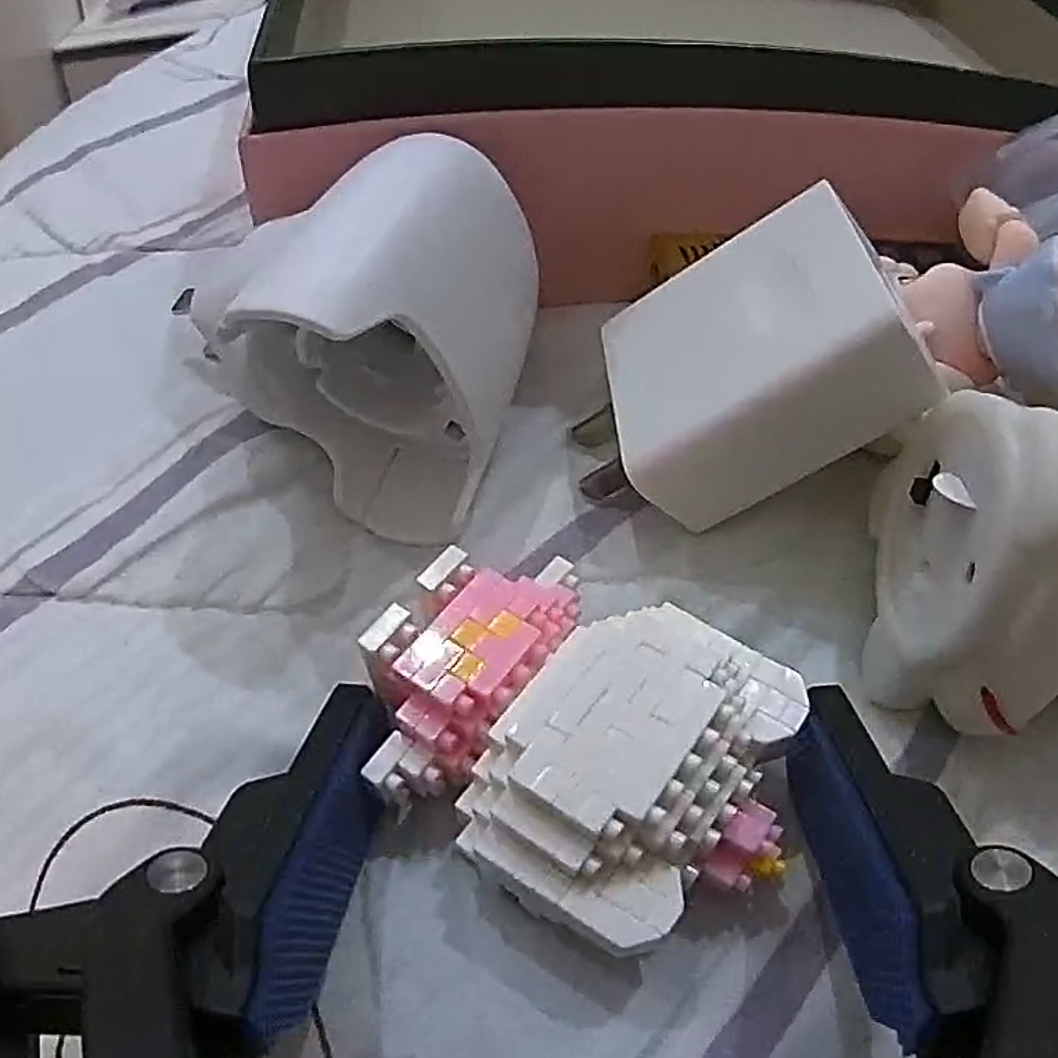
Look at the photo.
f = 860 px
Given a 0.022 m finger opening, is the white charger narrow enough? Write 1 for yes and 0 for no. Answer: 0
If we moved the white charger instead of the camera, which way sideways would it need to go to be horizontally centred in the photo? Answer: left
